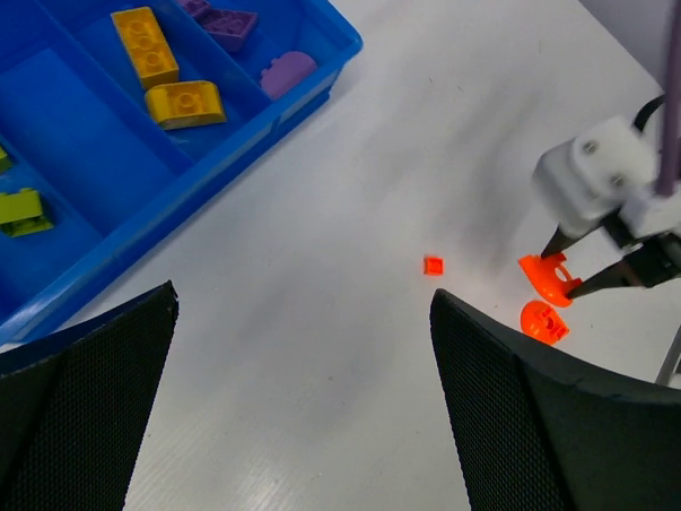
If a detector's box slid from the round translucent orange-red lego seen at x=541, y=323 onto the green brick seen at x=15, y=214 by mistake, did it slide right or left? Left
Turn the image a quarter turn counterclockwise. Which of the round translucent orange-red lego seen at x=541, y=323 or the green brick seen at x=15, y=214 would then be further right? The round translucent orange-red lego
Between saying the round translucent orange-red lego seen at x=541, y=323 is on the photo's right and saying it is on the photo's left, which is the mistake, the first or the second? The second
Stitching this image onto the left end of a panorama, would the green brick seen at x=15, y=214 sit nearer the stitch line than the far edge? No
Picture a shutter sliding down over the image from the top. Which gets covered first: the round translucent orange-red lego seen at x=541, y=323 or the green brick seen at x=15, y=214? The green brick
